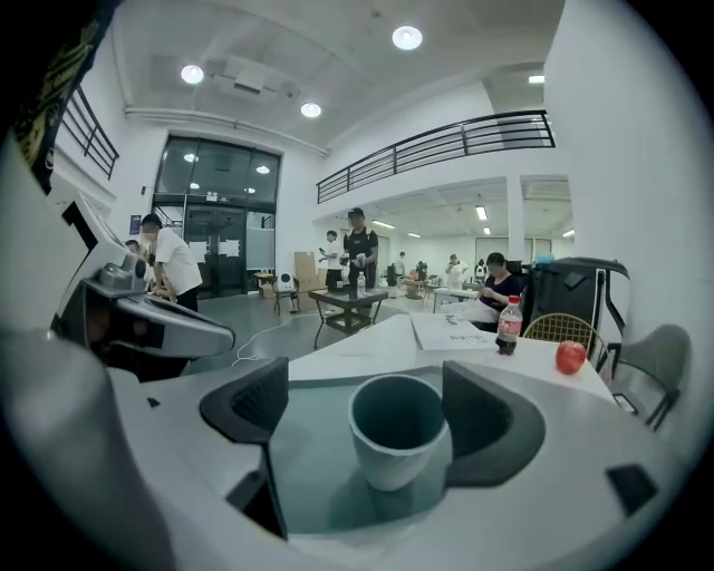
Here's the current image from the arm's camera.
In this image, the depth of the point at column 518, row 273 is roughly 1.36 m.
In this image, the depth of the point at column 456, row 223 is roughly 4.74 m.
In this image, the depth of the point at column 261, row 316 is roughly 2.79 m.
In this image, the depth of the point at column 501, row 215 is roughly 3.54 m.
